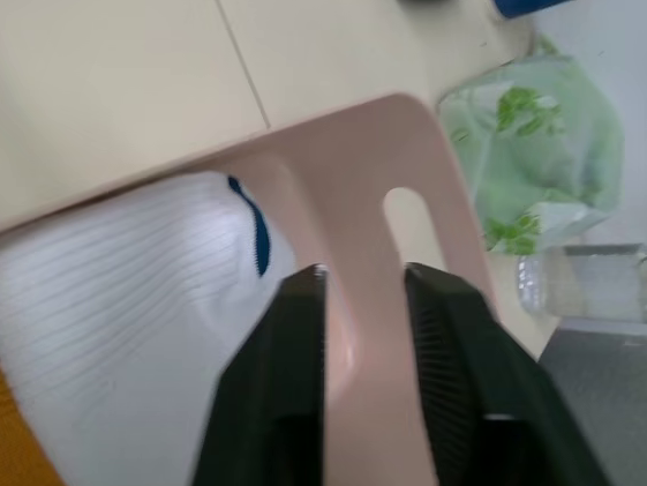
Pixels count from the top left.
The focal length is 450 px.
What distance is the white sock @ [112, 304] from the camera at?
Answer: Roughly 13.6 centimetres.
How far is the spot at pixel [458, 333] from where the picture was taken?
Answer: 7.0 centimetres.
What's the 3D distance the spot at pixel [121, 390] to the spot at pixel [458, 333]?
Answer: It's about 11.1 centimetres.
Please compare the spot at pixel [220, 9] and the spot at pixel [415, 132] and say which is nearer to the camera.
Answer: Should be the spot at pixel [415, 132].
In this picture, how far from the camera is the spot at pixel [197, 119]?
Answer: That's 21.9 centimetres.
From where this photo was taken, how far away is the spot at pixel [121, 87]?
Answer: Estimated at 19.4 centimetres.
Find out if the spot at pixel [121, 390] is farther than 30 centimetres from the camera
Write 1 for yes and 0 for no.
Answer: 0
